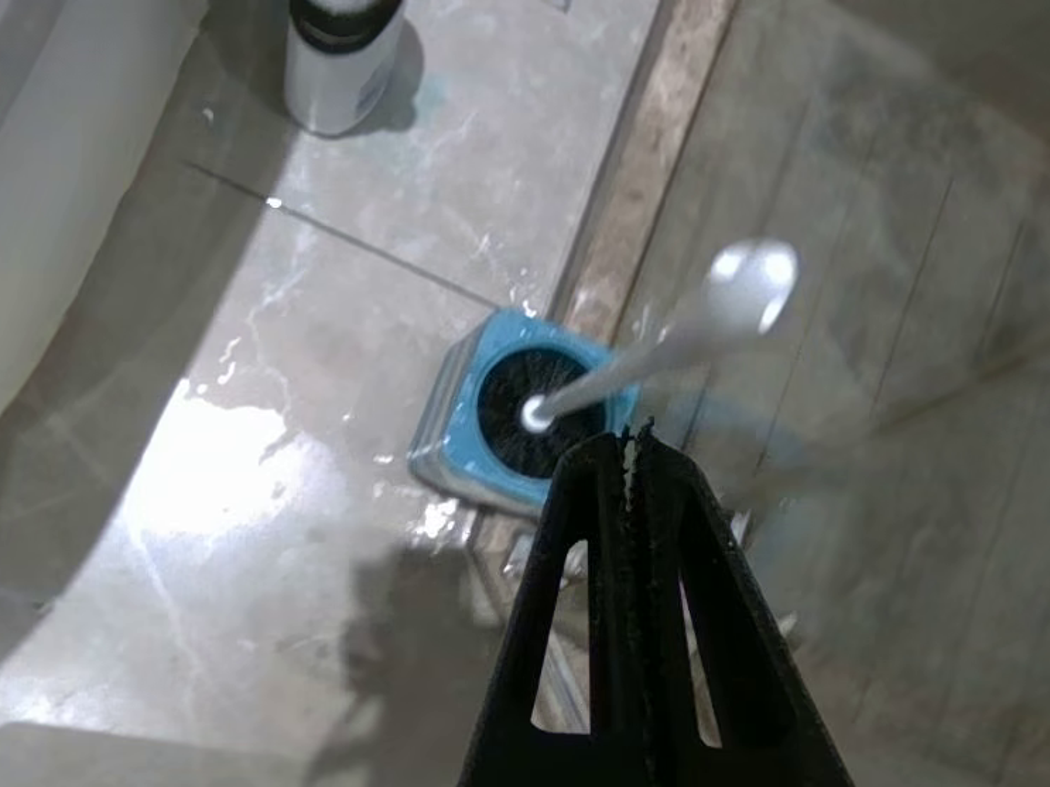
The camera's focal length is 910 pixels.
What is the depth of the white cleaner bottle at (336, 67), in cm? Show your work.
Real span ≈ 6.9 cm
Edges: (286, 67), (392, 67)
Span in the image = 392 − 286 = 106 px
Depth = focal length × real span ÷ span in the image = 910 × 6.9 ÷ 106 = 59.2 cm
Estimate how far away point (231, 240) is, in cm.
64.9
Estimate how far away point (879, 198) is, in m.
0.780
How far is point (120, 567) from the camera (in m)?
0.633
